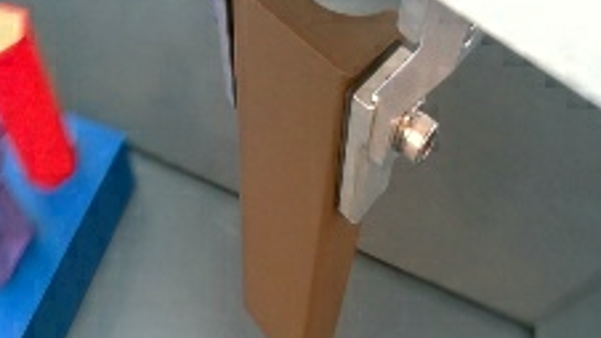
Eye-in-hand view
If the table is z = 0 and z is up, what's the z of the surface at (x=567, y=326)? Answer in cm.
2.7 centimeters
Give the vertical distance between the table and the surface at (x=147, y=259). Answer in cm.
0.0 centimeters
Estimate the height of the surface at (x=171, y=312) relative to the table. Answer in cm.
0.0 centimeters
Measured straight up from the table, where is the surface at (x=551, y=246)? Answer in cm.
5.0 centimeters
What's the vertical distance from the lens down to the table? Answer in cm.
32.7 centimeters
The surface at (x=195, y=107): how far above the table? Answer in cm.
4.3 centimeters
